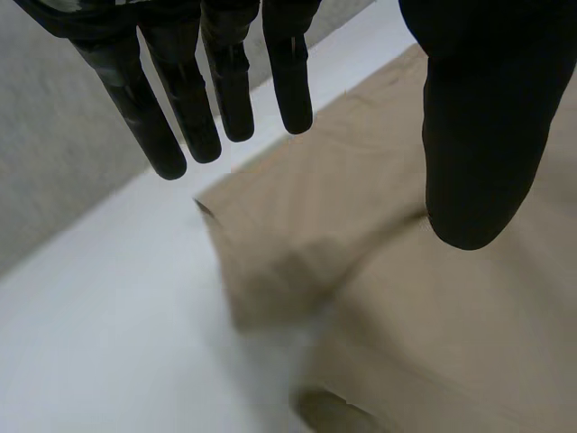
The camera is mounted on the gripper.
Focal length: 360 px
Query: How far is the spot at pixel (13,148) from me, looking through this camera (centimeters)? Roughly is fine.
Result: The depth is 55 cm.
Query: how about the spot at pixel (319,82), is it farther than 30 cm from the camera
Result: Yes
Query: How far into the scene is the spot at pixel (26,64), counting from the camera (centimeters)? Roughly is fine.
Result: 53 cm from the camera.
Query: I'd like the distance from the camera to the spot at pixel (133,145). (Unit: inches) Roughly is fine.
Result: Depth: 26 in.
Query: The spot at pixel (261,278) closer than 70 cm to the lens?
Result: Yes
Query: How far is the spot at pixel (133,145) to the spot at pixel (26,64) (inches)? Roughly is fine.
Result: I get 7 in.
